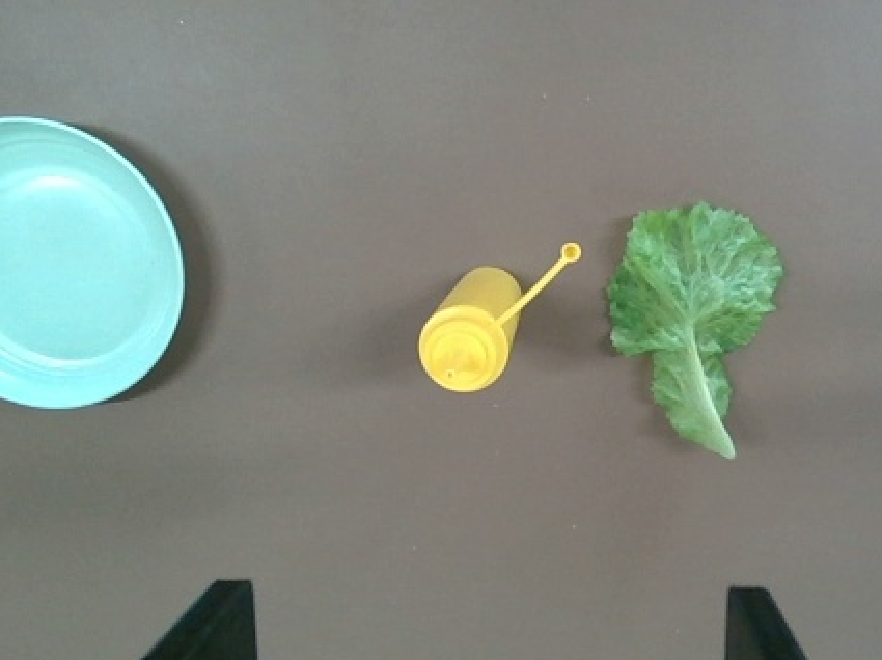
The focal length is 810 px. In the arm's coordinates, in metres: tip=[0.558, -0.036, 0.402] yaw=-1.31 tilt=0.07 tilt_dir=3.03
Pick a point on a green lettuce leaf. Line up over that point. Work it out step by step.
Green lettuce leaf: at (696, 279)
Where the gripper would land: (544, 293)
Gap right in the picture: about 0.103 m
Gap up in the picture: about 0.012 m
Picture right, in the arm's axes = (cos(yaw), sin(yaw)) = (cos(-1.31), sin(-1.31)) = (0.258, -0.966)
Picture up, in the arm's axes = (-sin(yaw), cos(yaw)) = (0.966, 0.258)
Move = gap right * picture right + gap up * picture up = 0.103 * (0.258, -0.966) + 0.012 * (0.966, 0.258) = (0.038, -0.096) m
Target = tip + move = (0.558, -0.036) + (0.038, -0.096) = (0.596, -0.132) m
Distance to move = sqrt(0.038^2 + (-0.096)^2) = 0.103 m
Lined up to begin with (within 0.02 m)? 0.103 >= 0.02, so no
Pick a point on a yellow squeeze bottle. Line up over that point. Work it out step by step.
Yellow squeeze bottle: at (465, 341)
Where the gripper would land: (544, 293)
Gap right in the picture: about -0.036 m
Gap up in the picture: about -0.001 m
Picture right, in the arm's axes = (cos(yaw), sin(yaw)) = (cos(-1.31), sin(-1.31)) = (0.258, -0.966)
Picture up, in the arm's axes = (-sin(yaw), cos(yaw)) = (0.966, 0.258)
Move = gap right * picture right + gap up * picture up = -0.036 * (0.258, -0.966) + (-0.001) * (0.966, 0.258) = (-0.010, 0.035) m
Target = tip + move = (0.558, -0.036) + (-0.010, 0.035) = (0.548, -0.001) m
Distance to move = sqrt((-0.010)^2 + 0.035^2) = 0.036 m
Lined up to begin with (within 0.02 m)? 0.036 >= 0.02, so no
